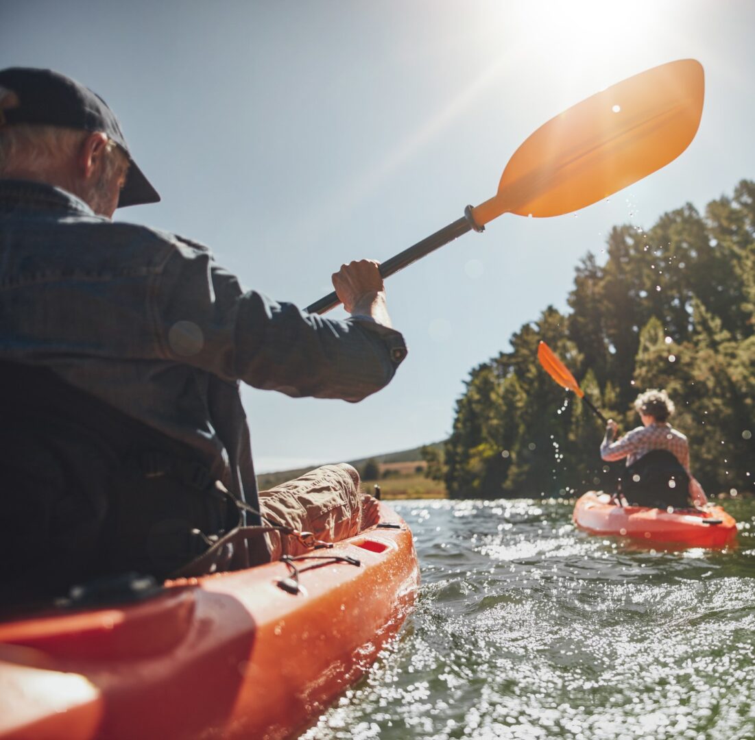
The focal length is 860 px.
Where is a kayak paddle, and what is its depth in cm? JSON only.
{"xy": [584, 155], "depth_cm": 154.8}
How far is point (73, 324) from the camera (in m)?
0.89
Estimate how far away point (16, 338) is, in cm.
88.5
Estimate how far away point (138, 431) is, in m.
0.92
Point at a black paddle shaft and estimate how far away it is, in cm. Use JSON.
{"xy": [409, 255], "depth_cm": 137.8}
